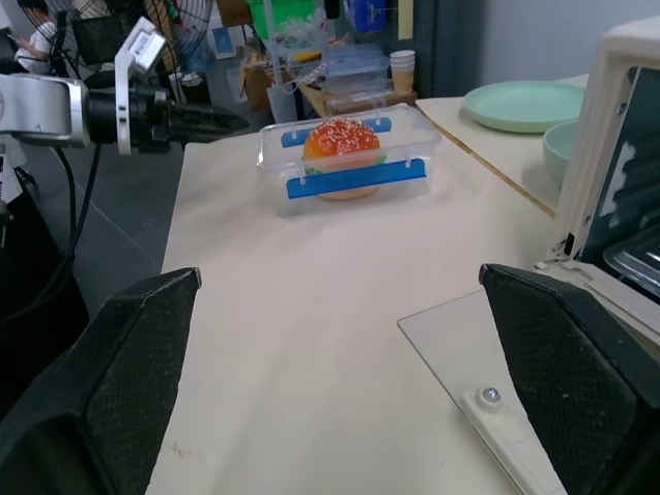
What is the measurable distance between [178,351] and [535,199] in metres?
0.420

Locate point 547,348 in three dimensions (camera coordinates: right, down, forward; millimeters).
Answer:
(40, 19, 75)

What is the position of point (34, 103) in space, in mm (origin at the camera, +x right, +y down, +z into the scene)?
(-244, -120, 330)

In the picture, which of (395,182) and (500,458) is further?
(395,182)

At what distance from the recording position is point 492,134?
0.566m

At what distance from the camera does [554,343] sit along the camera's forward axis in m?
0.073

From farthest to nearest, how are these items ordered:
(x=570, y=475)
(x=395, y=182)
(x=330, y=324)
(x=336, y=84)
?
(x=336, y=84) → (x=395, y=182) → (x=330, y=324) → (x=570, y=475)

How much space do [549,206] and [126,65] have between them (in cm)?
42.1

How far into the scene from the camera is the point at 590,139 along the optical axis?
0.829 ft

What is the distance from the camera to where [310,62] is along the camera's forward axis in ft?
4.409

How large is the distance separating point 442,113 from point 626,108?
1.438 feet

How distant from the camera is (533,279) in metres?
0.083

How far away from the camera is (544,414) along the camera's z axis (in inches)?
2.98

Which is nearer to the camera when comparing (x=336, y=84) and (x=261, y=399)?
(x=261, y=399)

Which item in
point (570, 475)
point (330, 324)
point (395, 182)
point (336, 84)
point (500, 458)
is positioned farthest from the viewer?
point (336, 84)

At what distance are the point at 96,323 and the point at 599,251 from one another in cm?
33.3

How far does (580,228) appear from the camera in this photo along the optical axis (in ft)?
0.933

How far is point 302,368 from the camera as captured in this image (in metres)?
0.282

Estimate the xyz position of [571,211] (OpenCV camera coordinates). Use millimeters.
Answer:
(167, -25, 283)

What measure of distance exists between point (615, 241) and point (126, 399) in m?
0.342

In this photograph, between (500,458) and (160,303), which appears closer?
(160,303)

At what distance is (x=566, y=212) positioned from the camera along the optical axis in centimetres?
28.6

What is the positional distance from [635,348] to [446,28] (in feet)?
3.865
